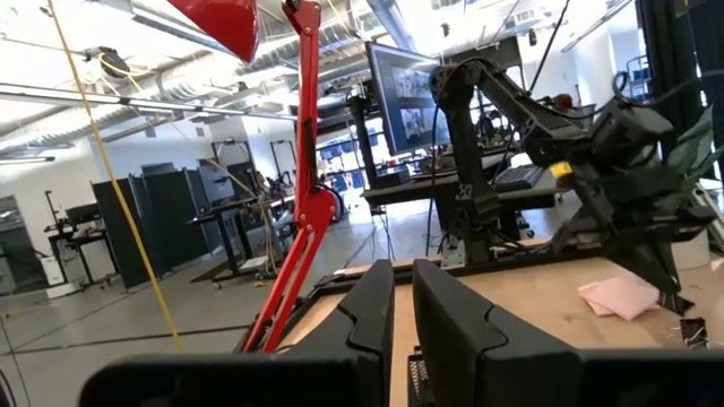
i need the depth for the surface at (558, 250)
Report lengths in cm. Approx. 48.0 centimeters
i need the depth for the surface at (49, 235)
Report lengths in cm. Approx. 508.3 centimeters
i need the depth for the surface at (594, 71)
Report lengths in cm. Approx. 470.4 centimeters
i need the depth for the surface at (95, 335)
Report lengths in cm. Approx. 355.8 centimeters
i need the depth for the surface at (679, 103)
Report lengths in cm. Approx. 59.3 centimeters
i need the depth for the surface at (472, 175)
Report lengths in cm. Approx. 71.6 centimeters
